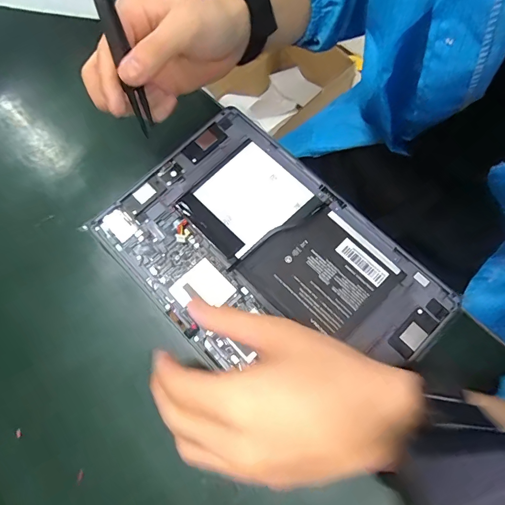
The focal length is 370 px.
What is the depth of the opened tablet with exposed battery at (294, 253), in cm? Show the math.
Opposite edges: (164, 158), (408, 364)
Physical size ≈ 25.5 cm
Apparent size = sqrt((408 - 164)^2 + (364 - 158)^2) = 319 px
Distance = focal length * physical size / apparent size = 370 * 25.5 / 319 = 29.6 cm
